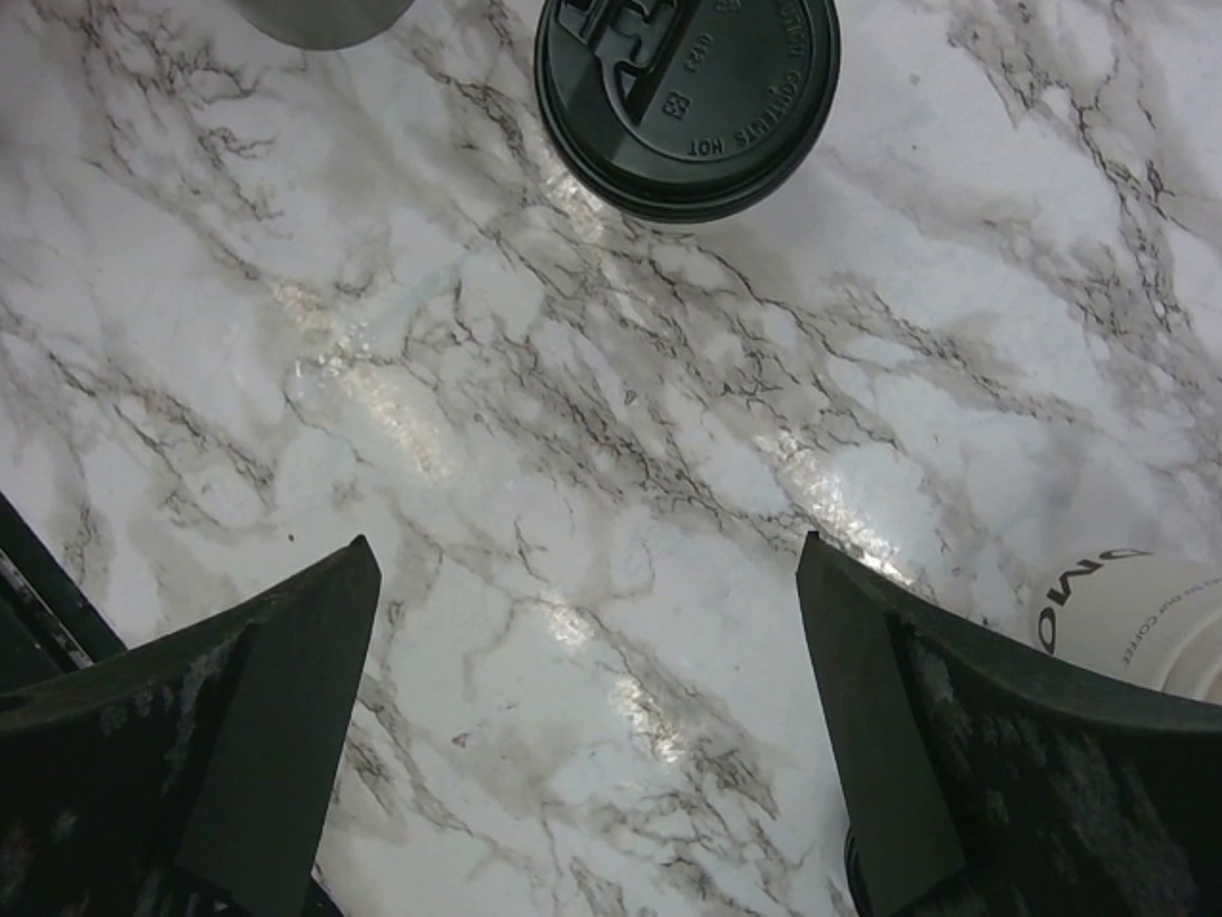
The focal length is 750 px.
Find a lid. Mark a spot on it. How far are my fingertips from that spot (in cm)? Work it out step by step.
Where the fingertips would meet: at (585, 561), depth ~ 14.9 cm
Lid: at (684, 106), depth ~ 21.2 cm
Forward = object depth - fingertip depth = 21.2 - 14.9 = 6.3 cm
Right of the fingertips ~ 2.5 cm
Down from the fingertips ~ -12.1 cm
Distance = sqrt(forward**2 + right**2 + down**2) = sqrt(6.3**2 + 2.5**2 + (-12.1)**2) = 13.9 cm
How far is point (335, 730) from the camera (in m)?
0.127
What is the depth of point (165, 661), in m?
0.089
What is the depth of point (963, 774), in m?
0.080
